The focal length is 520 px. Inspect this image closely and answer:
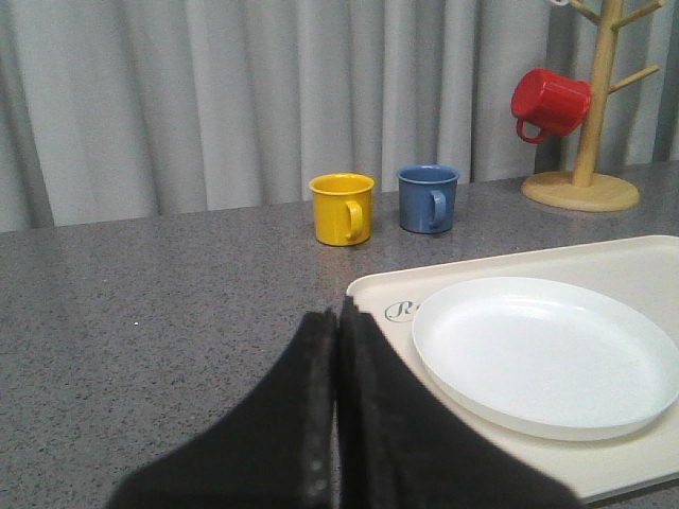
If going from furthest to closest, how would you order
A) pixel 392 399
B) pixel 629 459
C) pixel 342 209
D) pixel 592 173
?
pixel 592 173, pixel 342 209, pixel 629 459, pixel 392 399

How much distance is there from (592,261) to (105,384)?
477 millimetres

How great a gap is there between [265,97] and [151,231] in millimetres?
240

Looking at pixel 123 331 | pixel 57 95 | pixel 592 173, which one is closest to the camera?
pixel 123 331

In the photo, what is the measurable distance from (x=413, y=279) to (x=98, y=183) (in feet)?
1.47

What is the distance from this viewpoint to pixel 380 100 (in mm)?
765

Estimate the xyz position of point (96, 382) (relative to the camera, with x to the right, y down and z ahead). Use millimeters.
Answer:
(-184, 114, 395)

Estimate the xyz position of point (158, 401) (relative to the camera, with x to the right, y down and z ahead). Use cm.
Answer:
(-12.9, 12.1, 37.2)

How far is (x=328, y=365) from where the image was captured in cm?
9.6

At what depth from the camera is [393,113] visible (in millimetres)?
757

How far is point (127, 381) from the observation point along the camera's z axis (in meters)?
0.40

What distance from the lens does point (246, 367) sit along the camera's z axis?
404 millimetres

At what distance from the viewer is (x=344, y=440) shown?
0.10m

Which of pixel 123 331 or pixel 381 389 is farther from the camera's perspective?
pixel 123 331

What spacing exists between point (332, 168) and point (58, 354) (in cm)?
45.2

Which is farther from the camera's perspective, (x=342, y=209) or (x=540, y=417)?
(x=342, y=209)

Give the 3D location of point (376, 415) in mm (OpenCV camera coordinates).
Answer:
(5, 27, 76)

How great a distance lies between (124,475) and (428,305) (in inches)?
10.08

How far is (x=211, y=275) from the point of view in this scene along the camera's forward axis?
557 mm

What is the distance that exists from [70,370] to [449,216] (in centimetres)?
43.4

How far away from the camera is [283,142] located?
29.78 inches

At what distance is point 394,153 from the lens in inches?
30.63

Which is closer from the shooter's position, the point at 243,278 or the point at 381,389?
the point at 381,389
